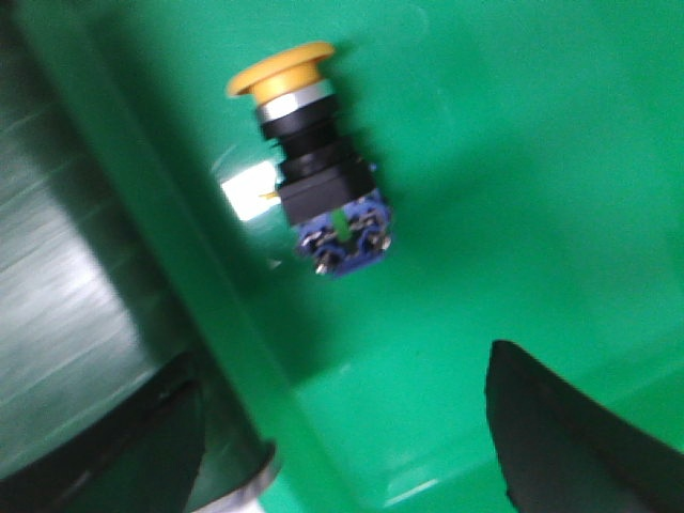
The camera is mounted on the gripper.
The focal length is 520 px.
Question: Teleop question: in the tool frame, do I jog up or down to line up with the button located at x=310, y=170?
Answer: up

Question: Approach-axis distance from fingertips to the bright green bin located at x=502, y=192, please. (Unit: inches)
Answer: 4.4 inches

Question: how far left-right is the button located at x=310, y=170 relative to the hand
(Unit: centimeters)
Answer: 1.2 centimeters to the left

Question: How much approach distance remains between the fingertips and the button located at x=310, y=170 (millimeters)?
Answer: 82 millimeters

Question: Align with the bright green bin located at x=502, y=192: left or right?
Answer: right

